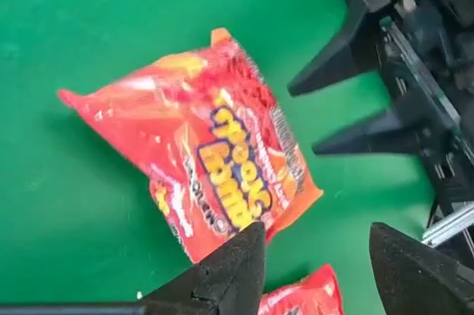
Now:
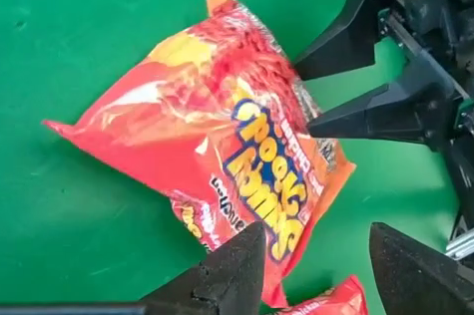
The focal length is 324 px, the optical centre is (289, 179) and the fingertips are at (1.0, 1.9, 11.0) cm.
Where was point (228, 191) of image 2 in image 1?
[198, 174]
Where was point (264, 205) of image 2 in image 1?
[229, 197]
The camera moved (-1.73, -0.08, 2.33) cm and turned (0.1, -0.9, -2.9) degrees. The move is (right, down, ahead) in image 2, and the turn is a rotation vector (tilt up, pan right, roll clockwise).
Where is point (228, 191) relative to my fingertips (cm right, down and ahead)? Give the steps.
Same point in image 1: (198, 174)
Lens distortion: small
With the camera's turn undone = (198, 174) rotated by (-0.1, 0.9, 2.9) degrees = (204, 170)
Parallax in x = 204 − 228 = -24 px
Pixels from centre = 204 − 289 = -85 px
Depth = (focal length × move right − pixels from centre × move ahead) / parallax = (324 × (-1.73) − (-85) × 2.33) / (-24) = (-560.52 − (-198.05)) / (-24) = -362.47 / (-24) = 15.1 cm
Right of the camera = (x − centre x) × depth / focal length = (228 − 289) × 15.1 / 324 = -2.8 cm
Down from the camera = (y − centre y) × depth / focal length = (191 − 179) × 15.1 / 324 = 0.6 cm
From the fingertips = (right, down, depth) − fingertips = (-2.8, 0.6, 15.1) − (1.0, 1.9, 11.0) = (-3.8, -1.3, 4.1) cm
If I closed now, would that point be between the fingertips? no
